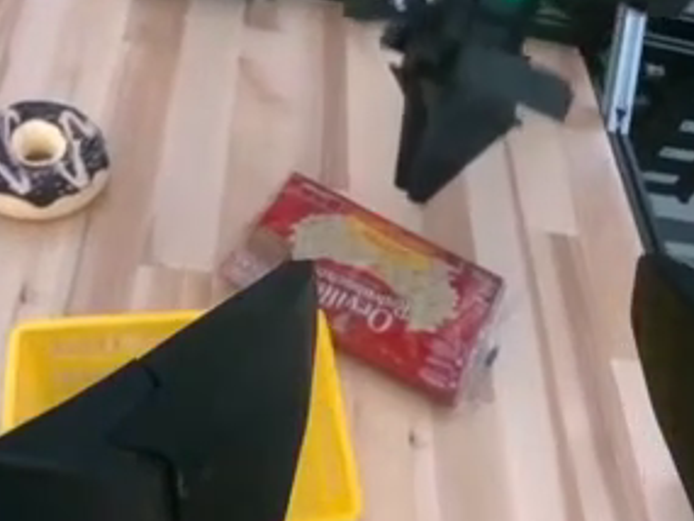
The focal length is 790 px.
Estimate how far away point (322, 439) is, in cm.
40.0
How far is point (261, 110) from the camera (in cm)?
59.4
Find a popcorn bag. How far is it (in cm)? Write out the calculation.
Pixel: (405, 298)
Edges: (257, 227), (494, 352)
Span in pixels = sqrt((494 - 257)^2 + (352 - 227)^2) = 268 px
Real span ≈ 17.4 cm
Depth = focal length * real span / span in pixels = 790 * 17.4 / 268 = 51.3 cm
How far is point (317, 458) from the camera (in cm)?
40.3
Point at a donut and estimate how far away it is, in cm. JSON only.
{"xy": [37, 164], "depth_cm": 46.9}
